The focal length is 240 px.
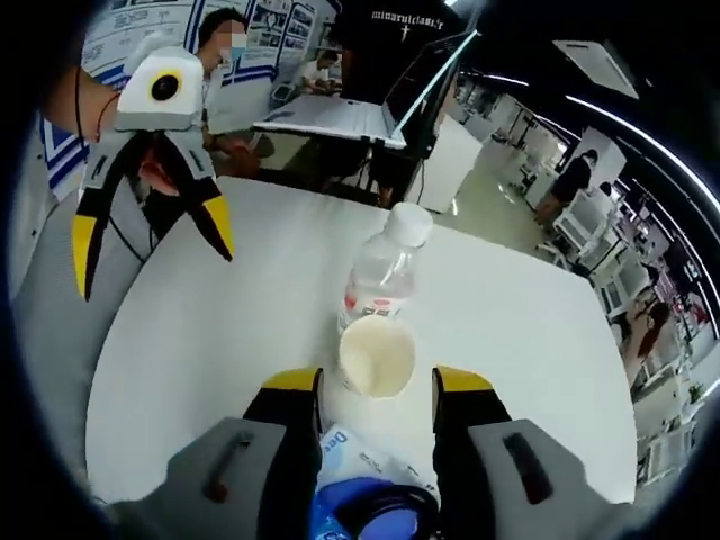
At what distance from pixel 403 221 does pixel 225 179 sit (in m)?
0.446

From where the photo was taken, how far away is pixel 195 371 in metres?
0.182

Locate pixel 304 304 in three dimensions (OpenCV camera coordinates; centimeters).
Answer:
(-8.6, 5.3, 28.6)

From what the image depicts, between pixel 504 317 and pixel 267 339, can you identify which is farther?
pixel 504 317

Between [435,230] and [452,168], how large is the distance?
1.491m

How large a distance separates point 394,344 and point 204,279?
25.7 centimetres

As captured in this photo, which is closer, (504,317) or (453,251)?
(504,317)

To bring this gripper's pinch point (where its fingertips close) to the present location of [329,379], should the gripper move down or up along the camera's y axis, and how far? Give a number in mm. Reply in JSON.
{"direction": "down", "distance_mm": 72}

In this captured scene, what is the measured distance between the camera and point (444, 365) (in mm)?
279

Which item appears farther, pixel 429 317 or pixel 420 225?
pixel 429 317

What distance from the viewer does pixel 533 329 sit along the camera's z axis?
1.205ft

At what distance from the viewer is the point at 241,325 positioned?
0.239m

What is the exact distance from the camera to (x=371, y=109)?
0.501m

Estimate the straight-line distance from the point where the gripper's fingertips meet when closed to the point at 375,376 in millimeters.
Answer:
60

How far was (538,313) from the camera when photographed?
0.400 meters

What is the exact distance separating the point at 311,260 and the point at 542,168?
4.240 metres

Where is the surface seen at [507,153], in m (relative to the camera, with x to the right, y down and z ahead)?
(2.815, -2.263, 3.993)

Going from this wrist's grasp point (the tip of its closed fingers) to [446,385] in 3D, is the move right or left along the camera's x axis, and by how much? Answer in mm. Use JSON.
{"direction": "right", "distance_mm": 19}

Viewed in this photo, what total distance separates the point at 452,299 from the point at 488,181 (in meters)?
3.754

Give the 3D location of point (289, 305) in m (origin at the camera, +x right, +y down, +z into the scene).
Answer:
(-0.103, 0.054, 0.278)

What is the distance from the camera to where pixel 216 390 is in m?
0.179

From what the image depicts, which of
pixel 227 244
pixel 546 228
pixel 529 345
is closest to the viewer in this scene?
pixel 227 244

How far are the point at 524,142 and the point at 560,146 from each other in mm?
850

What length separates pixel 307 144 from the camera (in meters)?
2.268

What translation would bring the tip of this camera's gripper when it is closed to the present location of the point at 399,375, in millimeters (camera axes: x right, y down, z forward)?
(11, 38, 51)

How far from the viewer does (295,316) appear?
0.887 ft

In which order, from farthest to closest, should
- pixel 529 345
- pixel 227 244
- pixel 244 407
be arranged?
pixel 529 345, pixel 244 407, pixel 227 244
